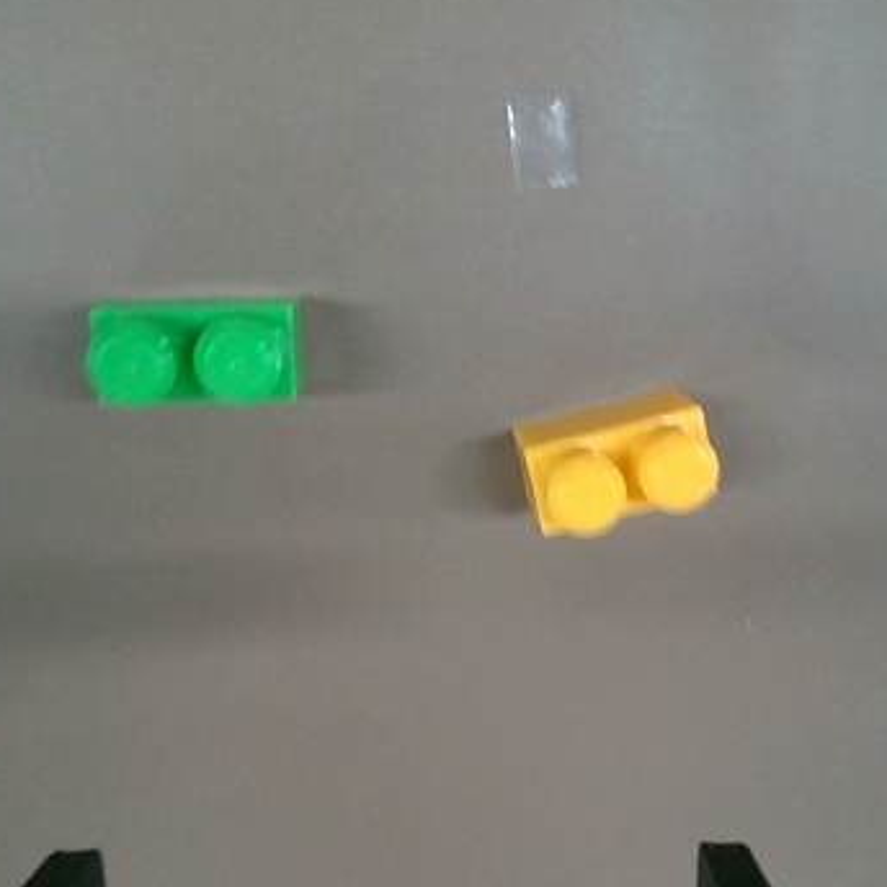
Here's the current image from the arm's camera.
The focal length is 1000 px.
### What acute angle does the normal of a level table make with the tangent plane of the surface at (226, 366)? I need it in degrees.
88

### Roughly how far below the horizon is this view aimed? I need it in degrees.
77

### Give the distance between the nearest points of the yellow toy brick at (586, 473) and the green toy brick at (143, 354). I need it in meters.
0.075

